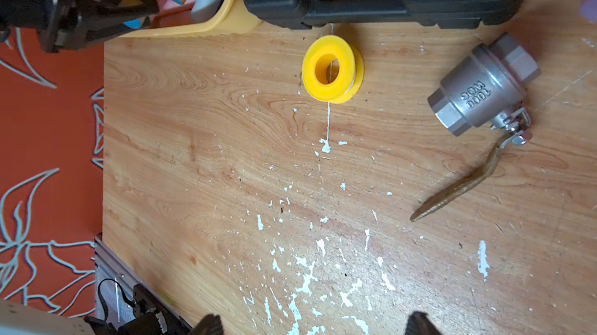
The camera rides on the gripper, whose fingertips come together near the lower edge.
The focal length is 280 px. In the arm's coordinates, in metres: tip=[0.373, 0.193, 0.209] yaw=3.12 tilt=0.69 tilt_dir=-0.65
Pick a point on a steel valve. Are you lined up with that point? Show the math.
Steel valve: at (483, 86)
Going straight down, the gripper lands at: (435, 215)
Error right in the picture ≈ 0.036 m
Error up in the picture ≈ 0.095 m
Picture right, in the arm's axes = (cos(yaw), sin(yaw)) = (cos(3.12), sin(3.12)) = (-1.000, 0.022)
Picture up, in the arm's axes = (-sin(yaw), cos(yaw)) = (-0.022, -1.000)
Move = error right × picture right + error up × picture up = 0.036 × (-1.000, 0.022) + 0.095 × (-0.022, -1.000) = (-0.038, -0.094) m
Goal = tip + move = (0.373, 0.193) + (-0.038, -0.094) = (0.335, 0.099) m
Length of the move = √((-0.038)² + (-0.094)²) = 0.101 m
Lined up (within 0.02 m)? 0.101 ≥ 0.02, so no
